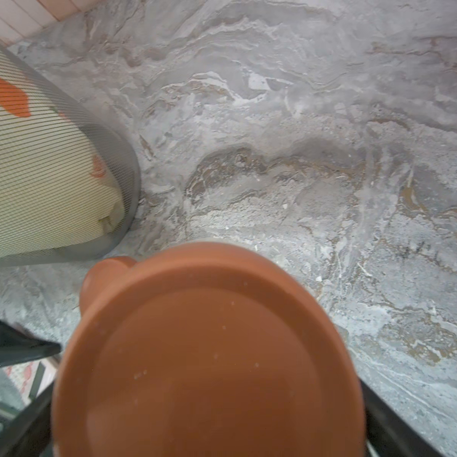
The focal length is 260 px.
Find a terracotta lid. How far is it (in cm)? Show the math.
Pixel: (206, 364)
Opposite edges: (66, 349), (345, 349)
Size in pixels = 345 - 66 = 279 px
Physical size ~ 7.1 cm
Depth = focal length * physical size / size in pixels = 260 * 7.1 / 279 = 6.6 cm
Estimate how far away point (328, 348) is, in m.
0.064
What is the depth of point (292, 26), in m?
0.332
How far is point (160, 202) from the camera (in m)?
0.383
